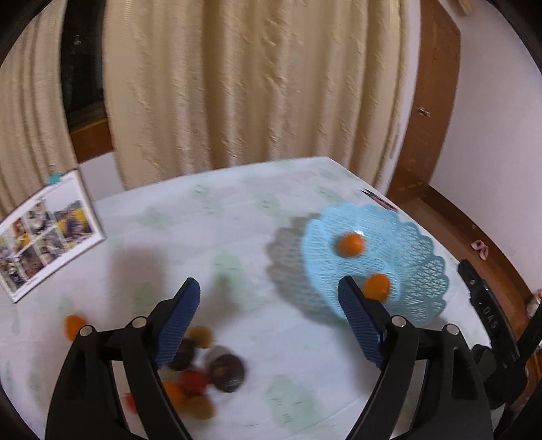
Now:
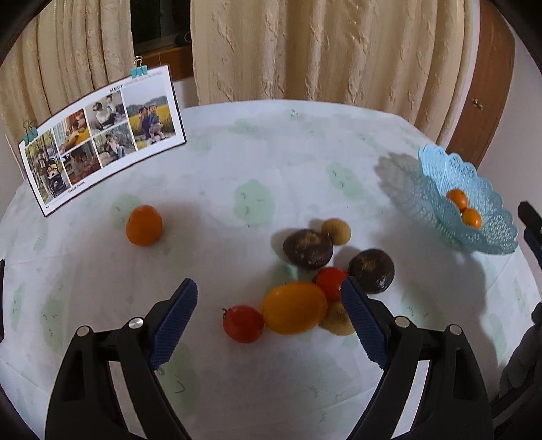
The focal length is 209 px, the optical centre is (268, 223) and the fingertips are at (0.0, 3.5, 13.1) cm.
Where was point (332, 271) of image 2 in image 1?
[193, 373]
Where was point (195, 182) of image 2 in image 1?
[107, 286]
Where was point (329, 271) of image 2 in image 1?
[190, 372]
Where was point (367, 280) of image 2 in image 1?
[218, 383]
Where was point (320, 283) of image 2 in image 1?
[183, 382]
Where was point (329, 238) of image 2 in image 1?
[193, 344]
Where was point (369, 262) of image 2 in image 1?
[221, 368]
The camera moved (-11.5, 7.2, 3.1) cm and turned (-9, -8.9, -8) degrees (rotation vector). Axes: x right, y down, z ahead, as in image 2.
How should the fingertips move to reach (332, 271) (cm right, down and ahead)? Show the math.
In image 1: (193, 373)
Lens distortion: too large to triangulate
Estimated depth ~ 14.6 cm
Right of the camera ~ 4.7 cm
Down from the camera ~ 3.6 cm
Offset = (right, down, depth) - fingertips = (4.7, 3.6, 14.6) - (0.0, 3.5, 13.1) = (4.7, 0.1, 1.5) cm
Is that point where the fingertips would close? maybe
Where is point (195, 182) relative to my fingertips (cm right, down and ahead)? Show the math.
In image 1: (107, 286)
Lens distortion: too large to triangulate
Estimated depth ~ 24.0 cm
Right of the camera ~ -8.9 cm
Down from the camera ~ -5.0 cm
Offset = (right, down, depth) - fingertips = (-8.9, -5.0, 24.0) - (0.0, 3.5, 13.1) = (-8.9, -8.5, 10.9) cm
Is that point where the fingertips would close? no
